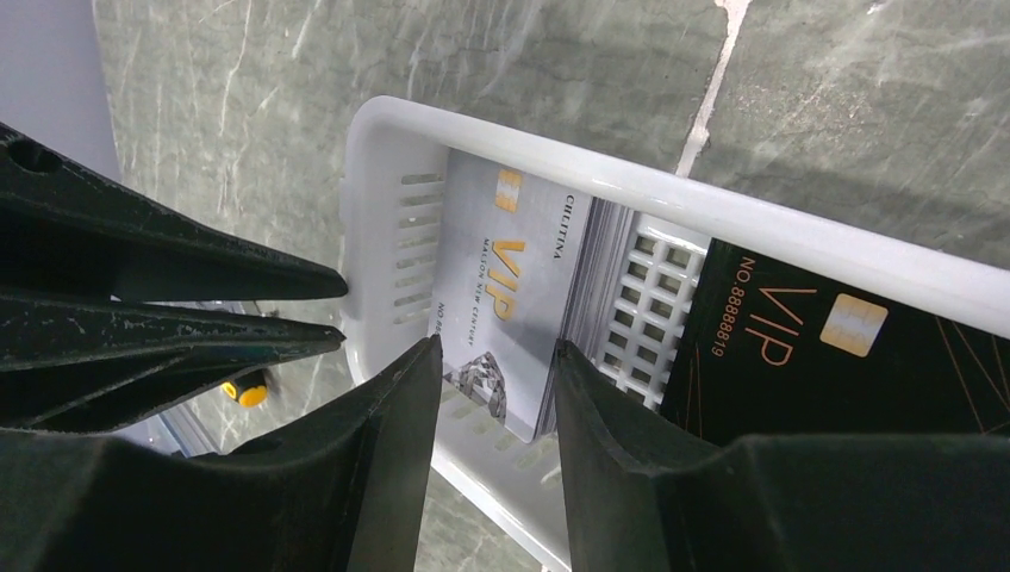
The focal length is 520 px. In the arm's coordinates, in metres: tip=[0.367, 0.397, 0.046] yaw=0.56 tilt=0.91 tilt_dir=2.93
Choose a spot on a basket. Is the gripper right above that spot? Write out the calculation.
Basket: pixel (503, 471)
Going straight down, the gripper lands at: (524, 335)
Gap right in the image ≈ 0.007 m (measured parallel to the ground, though from here the point appears left of the landing spot)
Gap up in the image ≈ -0.036 m
Image right, in the arm's axes = (cos(yaw), sin(yaw)) = (cos(0.56), sin(0.56)) = (0.847, 0.531)
Image up, in the arm's axes = (-sin(yaw), cos(yaw)) = (-0.531, 0.847)
Move = gap right × image right + gap up × image up = 0.007 × (0.847, 0.531) + (-0.036) × (-0.531, 0.847) = (0.025, -0.027) m
Goal = tip + move = (0.367, 0.397) + (0.025, -0.027) = (0.392, 0.370) m
Length of the move = √(0.025² + (-0.027)²) = 0.037 m
Lined up (within 0.02 m)? 0.037 ≥ 0.02, so no
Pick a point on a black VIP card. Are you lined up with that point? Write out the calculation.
Black VIP card: pixel (811, 358)
Going straight down, the gripper lands at: (524, 335)
Gap right in the image ≈ 0.077 m
Gap up in the image ≈ 0.013 m (measured parallel to the ground, though from here the point appears below the landing spot)
Image right, in the arm's axes = (cos(yaw), sin(yaw)) = (cos(0.56), sin(0.56)) = (0.847, 0.531)
Image up, in the arm's axes = (-sin(yaw), cos(yaw)) = (-0.531, 0.847)
Move = gap right × image right + gap up × image up = 0.077 × (0.847, 0.531) + 0.013 × (-0.531, 0.847) = (0.058, 0.052) m
Goal = tip + move = (0.367, 0.397) + (0.058, 0.052) = (0.425, 0.449) m
Length of the move = √(0.058² + 0.052²) = 0.078 m
Lined up (within 0.02 m)? 0.078 ≥ 0.02, so no
